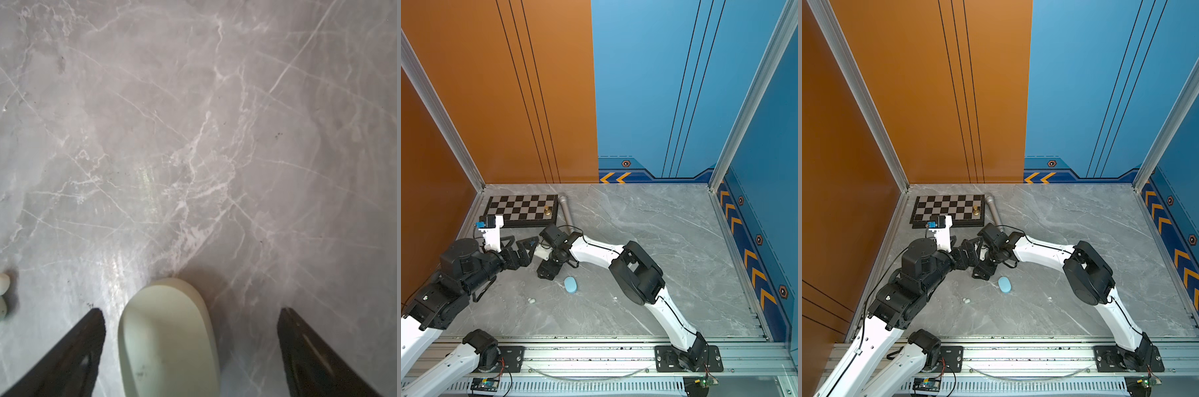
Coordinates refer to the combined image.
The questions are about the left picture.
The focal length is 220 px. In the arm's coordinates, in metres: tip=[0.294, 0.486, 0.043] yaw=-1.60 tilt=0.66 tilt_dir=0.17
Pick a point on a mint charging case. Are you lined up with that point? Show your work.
Mint charging case: at (169, 339)
Where the gripper would land if it went straight down: (188, 318)
Error right in the image ≈ -0.008 m
Error up in the image ≈ -0.007 m
Image right, in the arm's axes = (cos(yaw), sin(yaw)) = (cos(-1.60), sin(-1.60)) = (-0.029, -1.000)
Image up, in the arm's axes = (-sin(yaw), cos(yaw)) = (1.000, -0.029)
Move = error right × image right + error up × image up = -0.008 × (-0.029, -1.000) + (-0.007) × (1.000, -0.029) = (-0.007, 0.008) m
New position = tip + move = (0.294, 0.486) + (-0.007, 0.008) = (0.287, 0.494) m
Distance to move = √((-0.007)² + 0.008²) = 0.011 m
Lined up (within 0.02 m)? 0.011 < 0.02, so yes
